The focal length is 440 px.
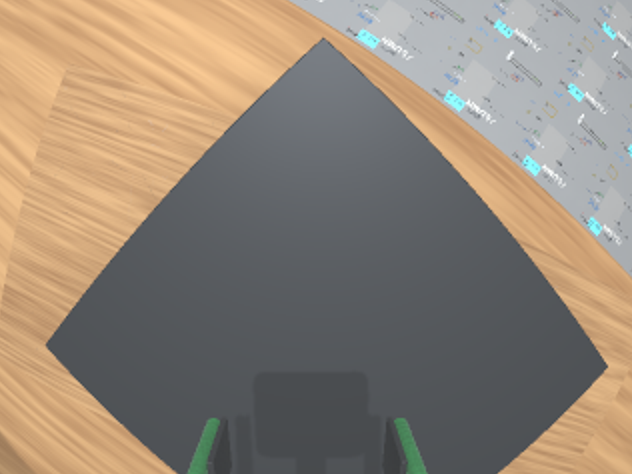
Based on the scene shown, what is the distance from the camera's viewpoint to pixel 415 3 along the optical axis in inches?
37.37

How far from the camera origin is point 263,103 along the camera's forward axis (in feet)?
0.658

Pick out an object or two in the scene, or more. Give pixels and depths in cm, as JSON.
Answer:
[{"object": "box", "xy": [327, 321], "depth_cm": 21.0}]

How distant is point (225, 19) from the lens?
23.5cm

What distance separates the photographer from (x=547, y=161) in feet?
3.227

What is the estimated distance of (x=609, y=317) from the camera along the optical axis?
9.86 inches

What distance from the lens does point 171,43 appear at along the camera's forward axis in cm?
23.6

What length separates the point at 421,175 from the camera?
0.203m

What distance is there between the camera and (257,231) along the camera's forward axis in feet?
0.677
